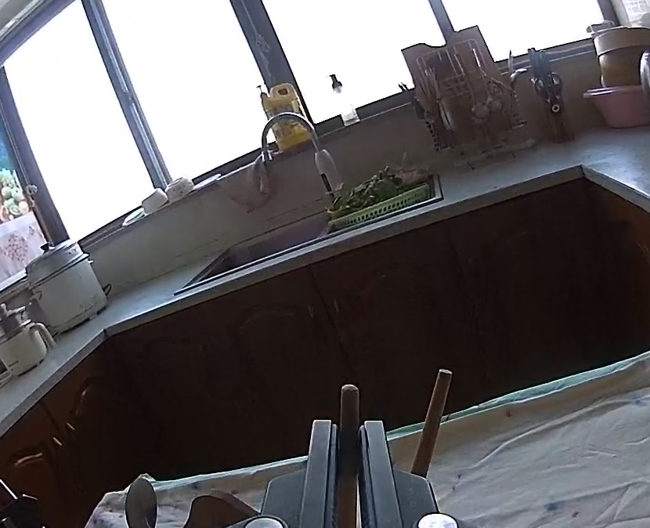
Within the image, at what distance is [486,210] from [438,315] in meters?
0.29

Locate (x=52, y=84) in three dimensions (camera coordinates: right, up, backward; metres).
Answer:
(-1.332, 0.906, -1.987)

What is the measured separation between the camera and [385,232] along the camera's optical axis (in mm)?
1150

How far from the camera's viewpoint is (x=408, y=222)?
3.713 ft

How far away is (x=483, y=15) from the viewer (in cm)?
158.1

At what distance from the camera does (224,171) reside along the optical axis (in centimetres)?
193.7

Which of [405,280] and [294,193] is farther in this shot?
[294,193]

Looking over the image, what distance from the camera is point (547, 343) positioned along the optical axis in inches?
45.48

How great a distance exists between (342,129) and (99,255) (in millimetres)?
1219

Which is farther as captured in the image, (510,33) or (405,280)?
(510,33)

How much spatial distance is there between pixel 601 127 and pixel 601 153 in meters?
0.41

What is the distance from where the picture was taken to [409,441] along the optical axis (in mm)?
426

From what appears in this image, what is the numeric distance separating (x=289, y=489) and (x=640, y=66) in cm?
145.9

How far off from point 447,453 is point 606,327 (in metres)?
0.94

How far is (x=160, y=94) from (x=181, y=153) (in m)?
0.29

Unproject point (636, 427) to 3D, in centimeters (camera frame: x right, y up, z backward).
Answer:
(26.1, -13.1, -32.7)

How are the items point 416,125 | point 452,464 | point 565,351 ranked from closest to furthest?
1. point 452,464
2. point 565,351
3. point 416,125

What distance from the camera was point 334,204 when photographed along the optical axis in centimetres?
140.2

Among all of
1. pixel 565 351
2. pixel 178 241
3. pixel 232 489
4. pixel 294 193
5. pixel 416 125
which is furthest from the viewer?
pixel 178 241

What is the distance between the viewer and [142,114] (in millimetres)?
1980

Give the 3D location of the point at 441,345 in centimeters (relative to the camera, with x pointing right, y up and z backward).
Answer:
(30.3, -21.1, -122.0)

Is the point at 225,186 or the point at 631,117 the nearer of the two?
the point at 631,117

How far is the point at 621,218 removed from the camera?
837 mm
